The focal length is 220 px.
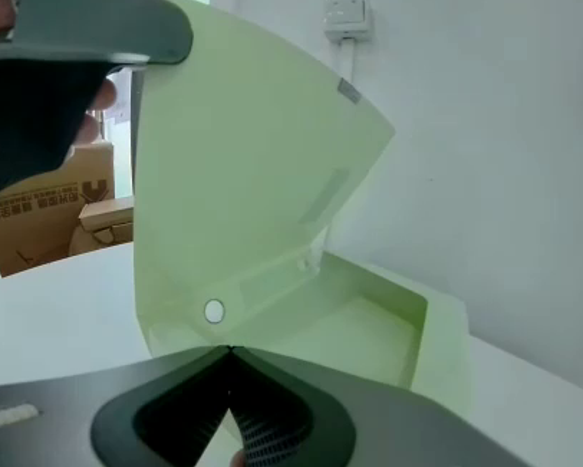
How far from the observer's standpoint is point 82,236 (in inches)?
18.43

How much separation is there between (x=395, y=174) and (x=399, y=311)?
23.4cm

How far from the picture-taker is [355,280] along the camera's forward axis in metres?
0.359

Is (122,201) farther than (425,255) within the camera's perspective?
Yes

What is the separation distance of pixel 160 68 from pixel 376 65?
430 mm

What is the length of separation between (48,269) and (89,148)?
1.545 feet

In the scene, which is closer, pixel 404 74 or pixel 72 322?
pixel 72 322

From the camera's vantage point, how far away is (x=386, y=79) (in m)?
0.357

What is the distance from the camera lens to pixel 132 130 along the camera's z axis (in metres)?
1.086

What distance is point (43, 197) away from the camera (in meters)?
0.384

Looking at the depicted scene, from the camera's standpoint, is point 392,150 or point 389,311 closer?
point 389,311

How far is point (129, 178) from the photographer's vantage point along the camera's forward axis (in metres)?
1.277

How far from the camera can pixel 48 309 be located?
165mm

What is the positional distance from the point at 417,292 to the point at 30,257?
101.9 cm

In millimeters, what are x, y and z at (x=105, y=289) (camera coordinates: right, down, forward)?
(-274, 86, 241)

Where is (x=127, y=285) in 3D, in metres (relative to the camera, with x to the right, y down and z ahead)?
(-0.249, 0.081, 0.265)

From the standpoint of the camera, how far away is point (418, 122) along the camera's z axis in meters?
0.356

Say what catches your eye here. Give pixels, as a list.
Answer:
- folder [372, 328]
